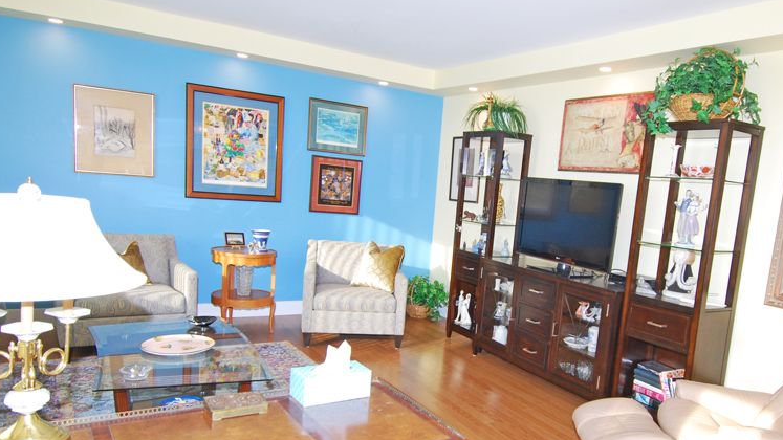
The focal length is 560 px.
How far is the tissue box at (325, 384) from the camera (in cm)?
177.7
